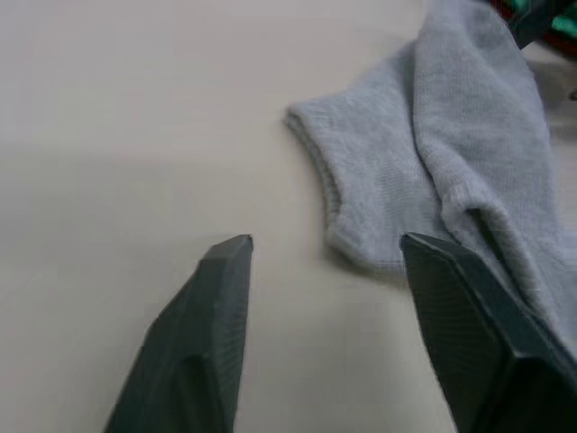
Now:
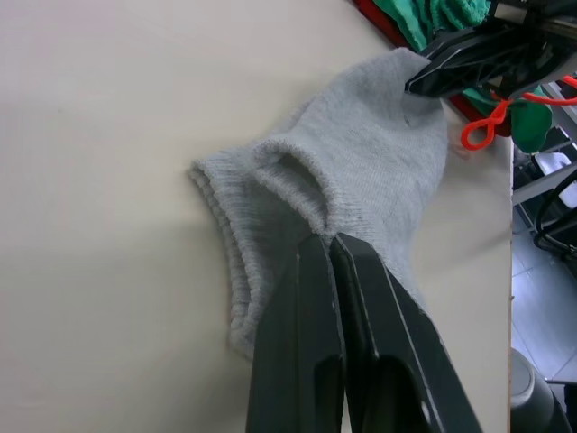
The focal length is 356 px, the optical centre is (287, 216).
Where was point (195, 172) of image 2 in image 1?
[289, 117]
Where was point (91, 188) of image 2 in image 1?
[209, 130]
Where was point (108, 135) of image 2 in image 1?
[220, 96]
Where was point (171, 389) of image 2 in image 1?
[276, 272]
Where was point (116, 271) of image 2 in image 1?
[230, 186]
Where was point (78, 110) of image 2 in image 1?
[198, 80]
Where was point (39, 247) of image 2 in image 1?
[175, 167]
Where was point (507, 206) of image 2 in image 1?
out of view
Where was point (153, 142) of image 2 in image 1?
[254, 100]
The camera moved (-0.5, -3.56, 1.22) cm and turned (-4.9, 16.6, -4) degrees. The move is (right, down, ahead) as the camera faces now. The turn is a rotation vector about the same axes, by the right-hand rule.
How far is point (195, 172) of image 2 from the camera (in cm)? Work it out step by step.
Same point in image 1: (289, 117)
Lens distortion: small
With the camera's turn undone = (289, 117) rotated by (4.9, -16.6, 4) degrees = (190, 75)
Disparity in y = 75 − 172 = -97 px
Pixels from centre = 75 − 216 = -141 px
Depth = (focal length × move down − pixels from centre × move ahead) / disparity = (356 × (-3.56) − (-141) × 1.22) / (-97) = (-1267.36 − (-172.02)) / (-97) = -1095.34 / (-97) = 11.3 cm
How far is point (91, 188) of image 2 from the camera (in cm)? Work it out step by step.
Same point in image 1: (209, 130)
Lens distortion: small
With the camera's turn undone = (209, 130) rotated by (4.9, -16.6, 4) degrees = (95, 75)
Disparity in y = 75 − 188 = -113 px
Pixels from centre = 75 − 216 = -141 px
Depth = (focal length × move down − pixels from centre × move ahead) / disparity = (356 × (-3.56) − (-141) × 1.22) / (-113) = (-1267.36 − (-172.02)) / (-113) = -1095.34 / (-113) = 9.7 cm
